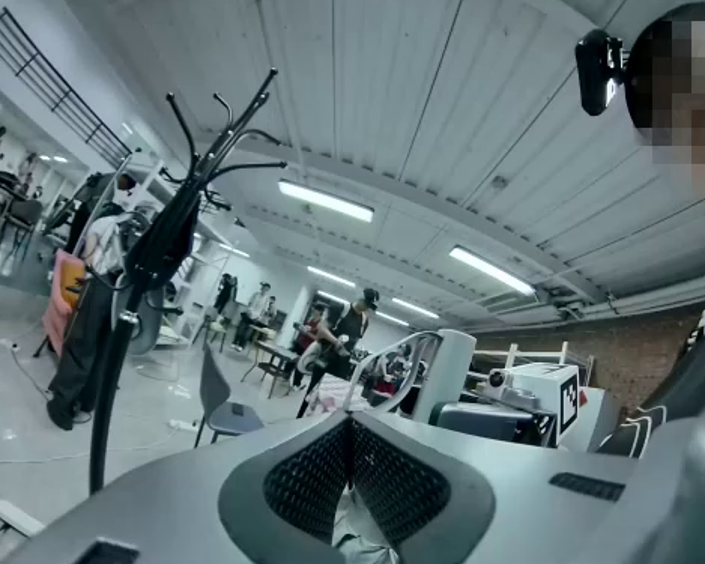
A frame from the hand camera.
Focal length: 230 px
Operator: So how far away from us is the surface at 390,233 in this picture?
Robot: That's 11.3 ft.
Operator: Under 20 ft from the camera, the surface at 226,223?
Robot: yes
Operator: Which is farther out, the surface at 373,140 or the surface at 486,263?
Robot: The farther one is the surface at 486,263.
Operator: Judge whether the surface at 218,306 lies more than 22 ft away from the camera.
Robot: no
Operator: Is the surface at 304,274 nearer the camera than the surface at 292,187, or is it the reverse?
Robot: the surface at 292,187
